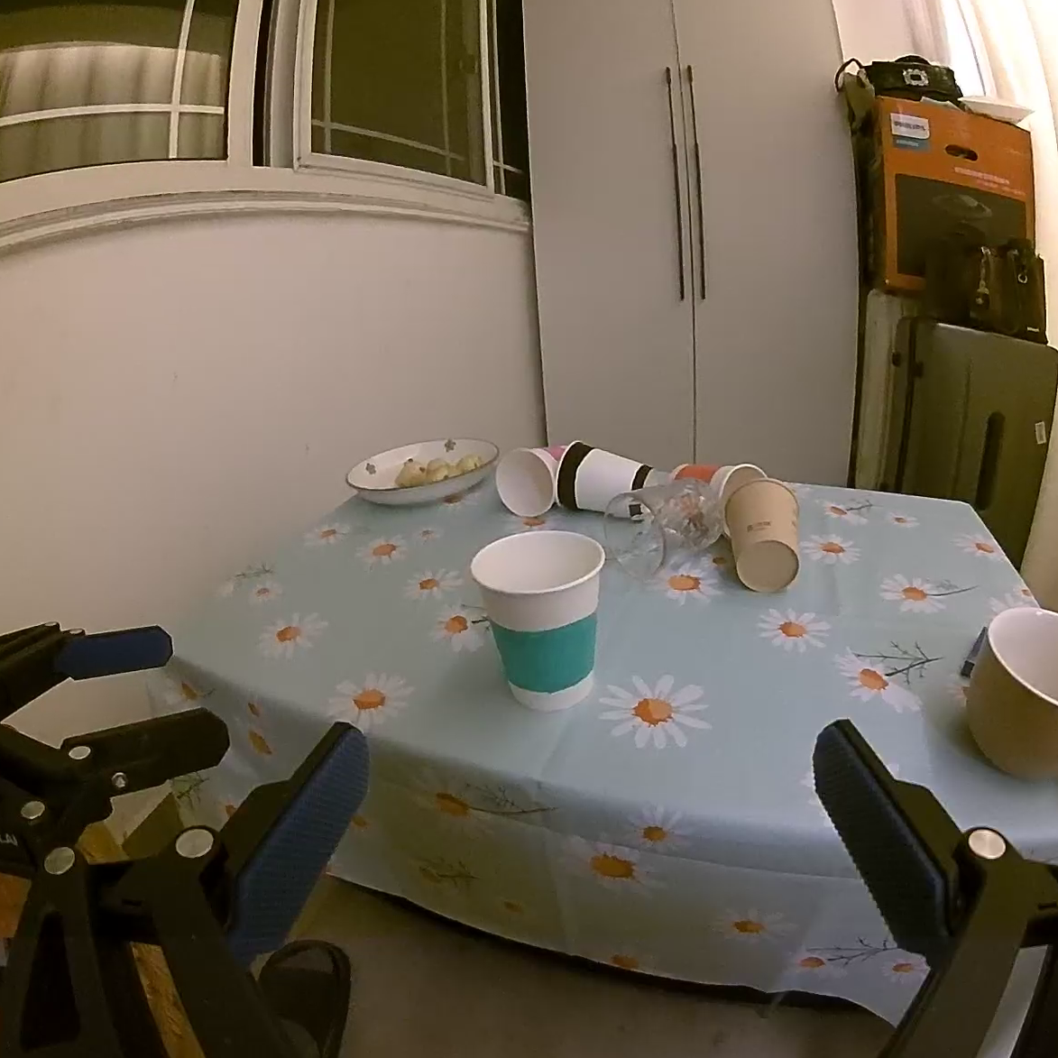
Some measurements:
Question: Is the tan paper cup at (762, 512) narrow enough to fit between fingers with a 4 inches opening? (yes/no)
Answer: Yes

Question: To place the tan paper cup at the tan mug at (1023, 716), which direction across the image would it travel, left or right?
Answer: Right

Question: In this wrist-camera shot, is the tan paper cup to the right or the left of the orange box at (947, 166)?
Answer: Left

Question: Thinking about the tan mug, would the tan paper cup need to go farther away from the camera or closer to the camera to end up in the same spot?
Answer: Closer

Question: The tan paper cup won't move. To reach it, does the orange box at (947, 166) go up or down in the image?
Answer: Down

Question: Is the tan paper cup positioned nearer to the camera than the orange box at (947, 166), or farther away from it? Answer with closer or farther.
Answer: Closer

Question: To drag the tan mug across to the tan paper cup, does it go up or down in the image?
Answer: Up

